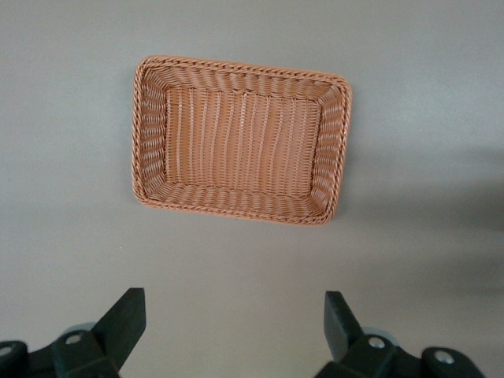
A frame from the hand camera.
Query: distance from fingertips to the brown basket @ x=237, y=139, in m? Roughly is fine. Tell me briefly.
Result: Something like 0.41 metres.
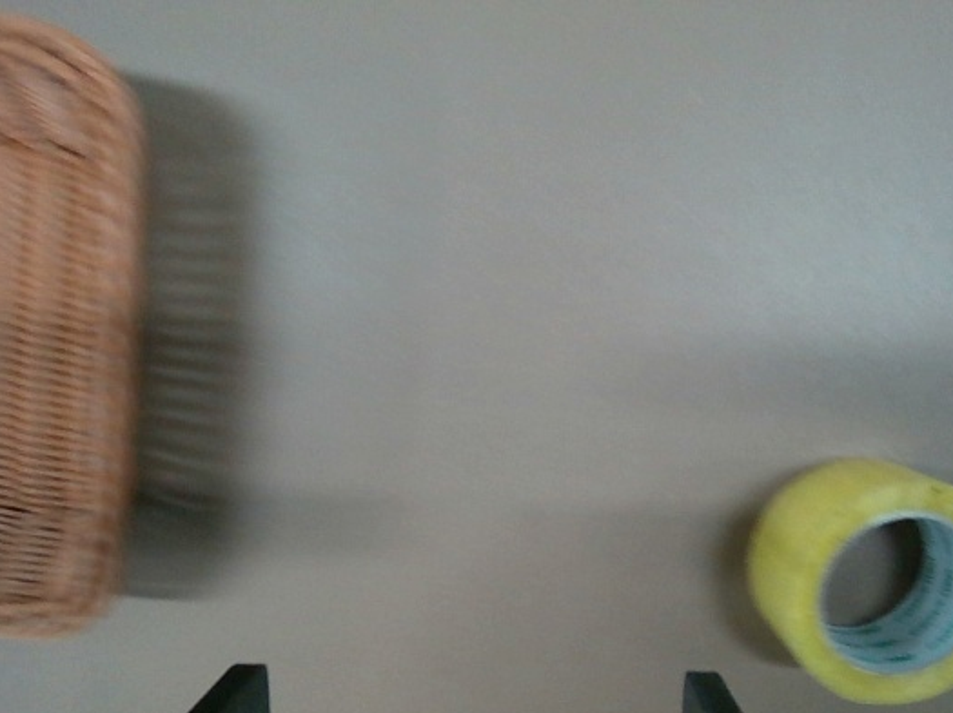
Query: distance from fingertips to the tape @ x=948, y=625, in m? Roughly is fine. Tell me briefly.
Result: Something like 0.27 metres.
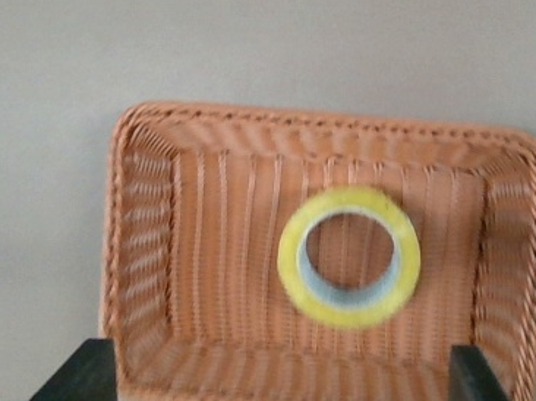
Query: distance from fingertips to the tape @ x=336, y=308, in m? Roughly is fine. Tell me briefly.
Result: Something like 0.30 metres.
